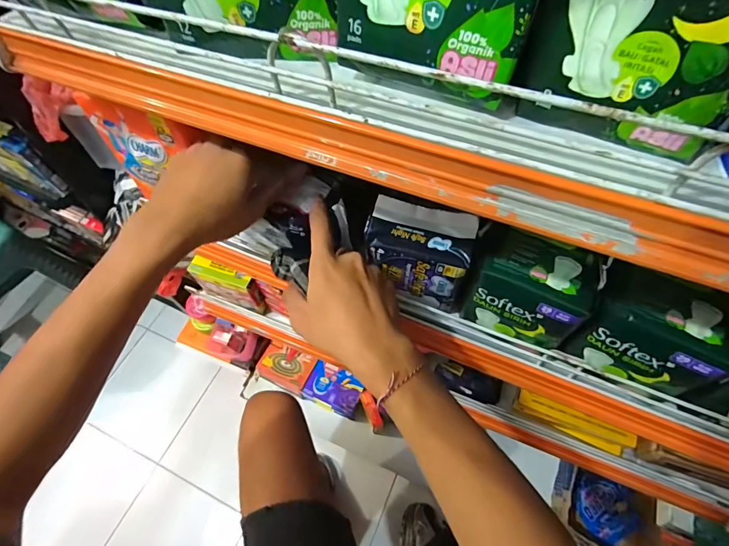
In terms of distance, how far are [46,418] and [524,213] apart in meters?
0.37

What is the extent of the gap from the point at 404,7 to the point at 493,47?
0.176 feet

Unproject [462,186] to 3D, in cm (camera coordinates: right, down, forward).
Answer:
(6.2, -5.5, 24.0)

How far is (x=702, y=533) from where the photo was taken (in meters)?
0.59

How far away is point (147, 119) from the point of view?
374 mm

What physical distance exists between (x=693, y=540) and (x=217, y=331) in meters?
1.03

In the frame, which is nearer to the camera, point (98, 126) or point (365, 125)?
point (365, 125)

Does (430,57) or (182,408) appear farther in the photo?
(182,408)

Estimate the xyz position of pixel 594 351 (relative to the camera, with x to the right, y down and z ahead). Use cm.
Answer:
(21.8, 7.4, 36.0)

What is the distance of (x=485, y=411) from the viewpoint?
1.774 feet

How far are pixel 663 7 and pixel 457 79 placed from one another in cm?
8.8

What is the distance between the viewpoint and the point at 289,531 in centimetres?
48.9

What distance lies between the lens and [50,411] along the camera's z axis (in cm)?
28.7

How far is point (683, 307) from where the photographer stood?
311 mm

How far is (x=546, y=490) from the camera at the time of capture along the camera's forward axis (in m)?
0.88

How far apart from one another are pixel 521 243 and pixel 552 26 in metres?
0.19

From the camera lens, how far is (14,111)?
60.3 cm

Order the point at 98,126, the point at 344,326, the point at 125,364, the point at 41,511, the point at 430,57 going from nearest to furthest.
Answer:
the point at 430,57 → the point at 344,326 → the point at 98,126 → the point at 41,511 → the point at 125,364

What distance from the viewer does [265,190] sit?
0.35 meters

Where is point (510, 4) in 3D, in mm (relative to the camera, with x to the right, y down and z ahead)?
(72, -132, 186)

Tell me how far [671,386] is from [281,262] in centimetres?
37.7

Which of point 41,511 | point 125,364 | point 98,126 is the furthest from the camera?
point 125,364

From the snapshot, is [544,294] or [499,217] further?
[544,294]
